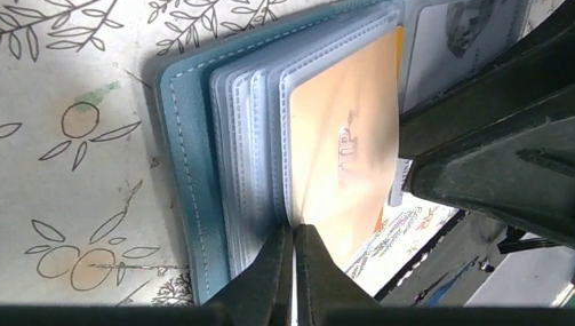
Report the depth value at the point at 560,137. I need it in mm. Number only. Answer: 149
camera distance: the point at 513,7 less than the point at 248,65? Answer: no
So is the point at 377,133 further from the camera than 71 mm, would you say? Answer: yes
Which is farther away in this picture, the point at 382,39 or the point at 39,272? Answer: point at 382,39
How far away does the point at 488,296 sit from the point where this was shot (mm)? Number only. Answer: 432
